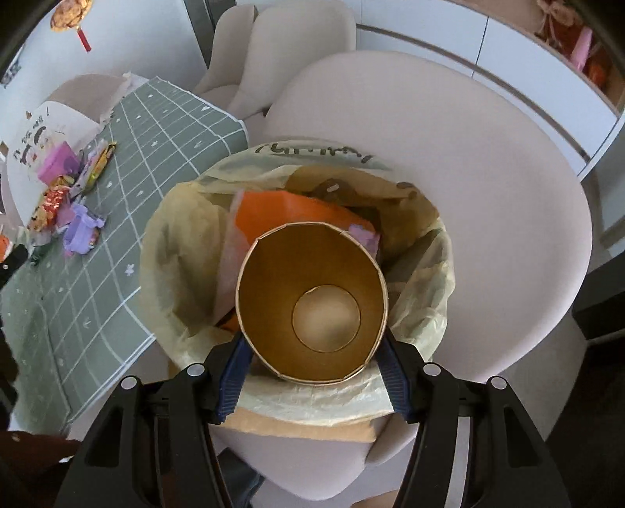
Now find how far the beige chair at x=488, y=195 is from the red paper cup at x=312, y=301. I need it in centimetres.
16.4 cm
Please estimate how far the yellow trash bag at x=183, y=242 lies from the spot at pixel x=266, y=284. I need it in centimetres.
8.9 cm
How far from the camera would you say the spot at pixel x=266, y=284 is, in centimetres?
11.7 cm
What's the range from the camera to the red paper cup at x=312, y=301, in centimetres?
13.4 cm
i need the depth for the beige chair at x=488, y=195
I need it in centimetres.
15.4 cm
